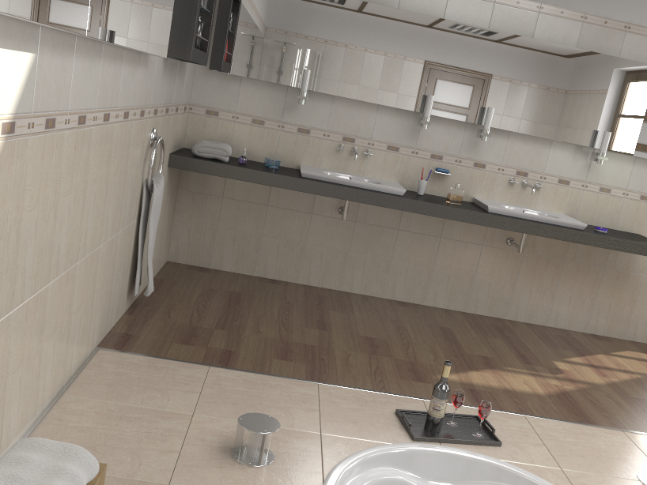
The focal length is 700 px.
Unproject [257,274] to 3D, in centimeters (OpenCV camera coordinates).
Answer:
(-45, 22, 486)

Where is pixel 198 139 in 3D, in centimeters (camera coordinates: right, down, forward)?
(-82, -68, 466)

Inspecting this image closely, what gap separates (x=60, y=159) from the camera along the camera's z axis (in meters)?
2.24

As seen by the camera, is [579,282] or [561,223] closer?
[561,223]

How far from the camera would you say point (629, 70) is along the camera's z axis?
4564mm

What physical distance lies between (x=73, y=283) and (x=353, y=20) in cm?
264

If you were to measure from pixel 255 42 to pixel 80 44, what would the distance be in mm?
2334

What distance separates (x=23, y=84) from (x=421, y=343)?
2.79m

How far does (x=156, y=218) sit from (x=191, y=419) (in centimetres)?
138

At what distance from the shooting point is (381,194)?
427cm

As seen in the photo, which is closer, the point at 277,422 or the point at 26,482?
the point at 26,482

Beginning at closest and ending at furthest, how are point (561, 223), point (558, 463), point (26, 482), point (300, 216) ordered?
1. point (26, 482)
2. point (558, 463)
3. point (561, 223)
4. point (300, 216)

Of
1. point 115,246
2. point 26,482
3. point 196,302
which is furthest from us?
point 196,302

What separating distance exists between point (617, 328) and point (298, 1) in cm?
319

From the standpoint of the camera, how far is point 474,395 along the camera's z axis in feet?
11.2

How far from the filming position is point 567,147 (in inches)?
186

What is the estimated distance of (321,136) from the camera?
468 centimetres

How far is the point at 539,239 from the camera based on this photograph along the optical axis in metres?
4.86

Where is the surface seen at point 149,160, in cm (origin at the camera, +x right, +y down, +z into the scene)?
(-85, -40, 349)

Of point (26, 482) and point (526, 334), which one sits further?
point (526, 334)

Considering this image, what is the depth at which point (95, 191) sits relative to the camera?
2713 millimetres

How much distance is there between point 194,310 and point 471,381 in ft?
5.13

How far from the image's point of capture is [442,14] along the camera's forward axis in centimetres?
454
